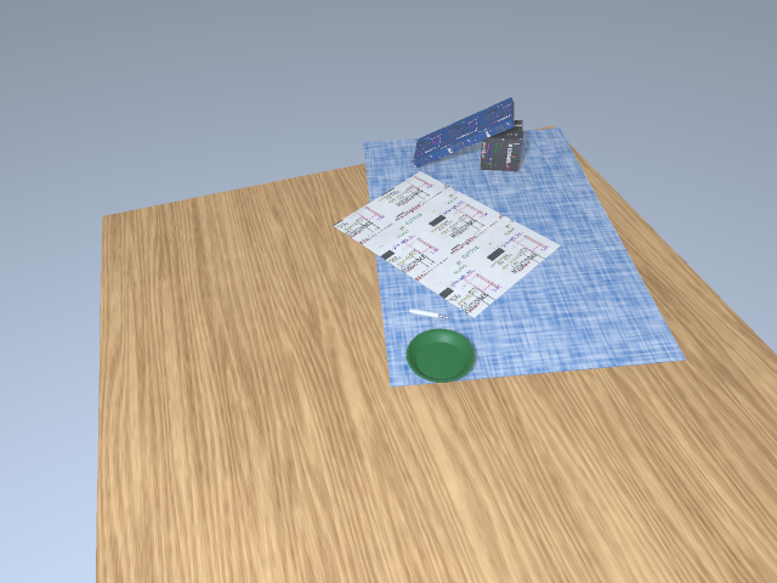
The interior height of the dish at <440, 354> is 0.4 inches.
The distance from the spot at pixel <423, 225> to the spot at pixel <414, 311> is 7.8 inches.
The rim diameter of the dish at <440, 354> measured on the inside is 3.2 inches.
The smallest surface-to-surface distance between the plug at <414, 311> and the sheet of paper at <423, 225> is 1.0 inches.
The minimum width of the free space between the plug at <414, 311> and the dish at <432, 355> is 1.2 inches.
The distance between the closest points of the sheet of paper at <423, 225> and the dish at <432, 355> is 2.0 inches.
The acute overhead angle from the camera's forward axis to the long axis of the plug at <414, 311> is 73 degrees.
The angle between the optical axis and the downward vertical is 45 degrees.
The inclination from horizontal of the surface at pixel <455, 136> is 29 degrees.
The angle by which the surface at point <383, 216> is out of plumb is 90 degrees.
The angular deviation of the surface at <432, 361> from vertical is 90 degrees.
